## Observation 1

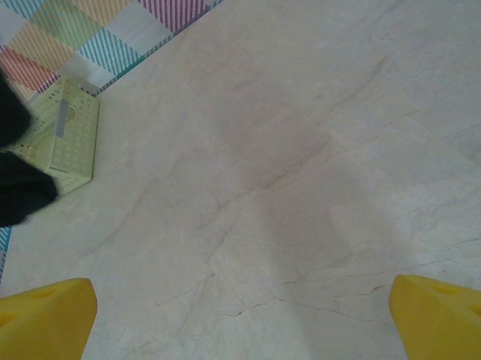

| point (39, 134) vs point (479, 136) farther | point (39, 134) |
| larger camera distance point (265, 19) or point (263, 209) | point (265, 19) |
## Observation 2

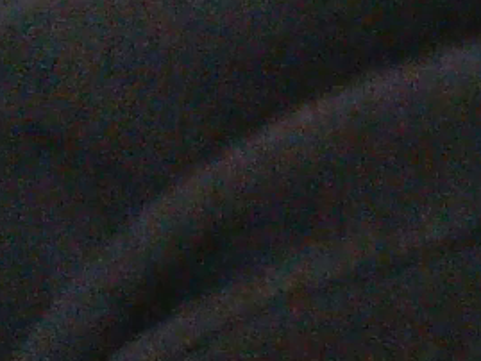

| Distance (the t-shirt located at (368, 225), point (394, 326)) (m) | 0.010 |
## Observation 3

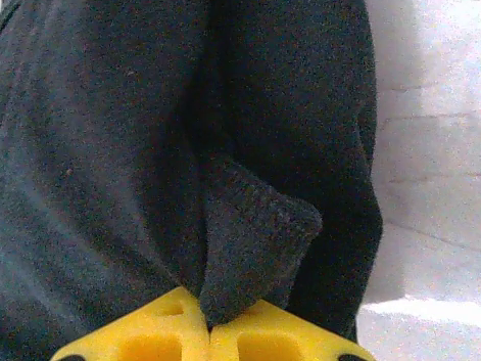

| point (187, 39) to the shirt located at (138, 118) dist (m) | 0.020 |
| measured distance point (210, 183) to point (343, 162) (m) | 0.037 |
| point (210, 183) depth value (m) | 0.082 |
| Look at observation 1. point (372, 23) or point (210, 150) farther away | point (210, 150) |
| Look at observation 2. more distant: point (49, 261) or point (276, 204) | point (49, 261) |
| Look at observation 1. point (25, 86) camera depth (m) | 0.648 |
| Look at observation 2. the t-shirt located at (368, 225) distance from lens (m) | 0.072 |
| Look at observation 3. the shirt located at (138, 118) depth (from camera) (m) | 0.081 |
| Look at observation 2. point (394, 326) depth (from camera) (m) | 0.070 |
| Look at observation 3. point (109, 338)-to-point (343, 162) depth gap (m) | 0.033 |
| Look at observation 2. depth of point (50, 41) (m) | 0.086 |
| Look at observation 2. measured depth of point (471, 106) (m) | 0.068 |
